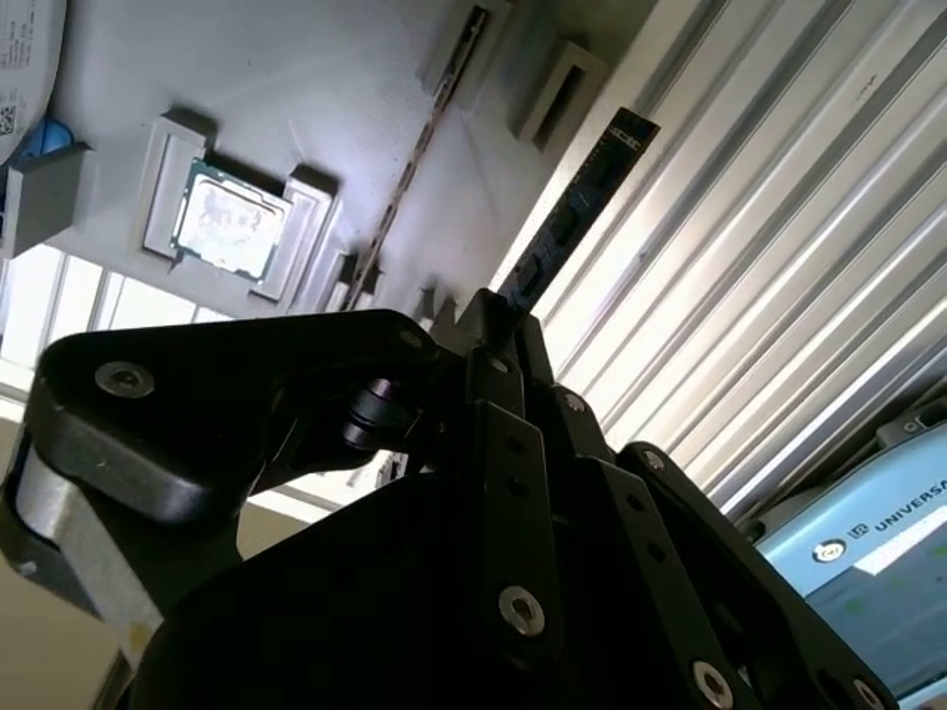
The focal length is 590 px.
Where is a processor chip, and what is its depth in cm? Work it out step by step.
Pixel: (231, 222)
Edges: (182, 202), (276, 245)
Size in pixels = sqrt((276 - 182)**2 + (245 - 202)**2) = 103 px
Actual size ~ 3.6 cm
Depth = focal length * actual size / size in pixels = 590 * 3.6 / 103 = 20.6 cm
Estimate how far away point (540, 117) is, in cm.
20.1
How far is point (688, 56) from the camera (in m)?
0.213
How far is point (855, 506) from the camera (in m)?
0.286
